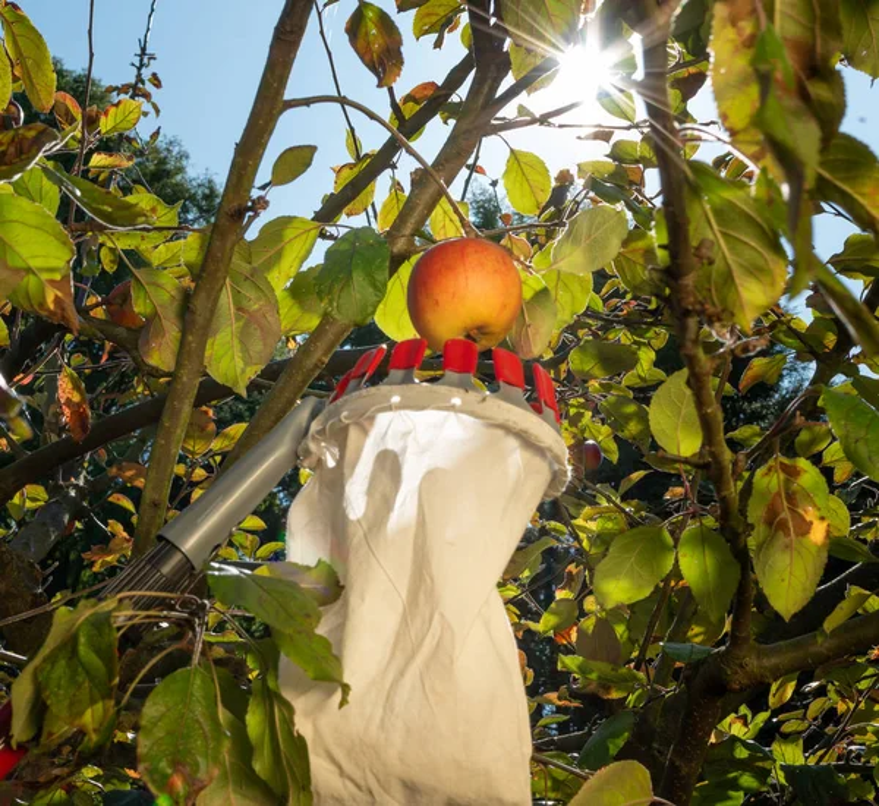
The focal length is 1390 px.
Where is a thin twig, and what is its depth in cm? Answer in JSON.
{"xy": [397, 138], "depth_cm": 80.9}
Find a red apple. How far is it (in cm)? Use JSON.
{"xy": [465, 292], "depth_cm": 79.7}
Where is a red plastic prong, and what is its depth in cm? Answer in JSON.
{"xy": [545, 390], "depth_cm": 75.3}
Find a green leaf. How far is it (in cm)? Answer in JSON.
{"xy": [788, 531], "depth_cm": 81.7}
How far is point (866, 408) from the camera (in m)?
0.78
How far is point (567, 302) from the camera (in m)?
0.97
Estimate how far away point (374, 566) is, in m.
0.71
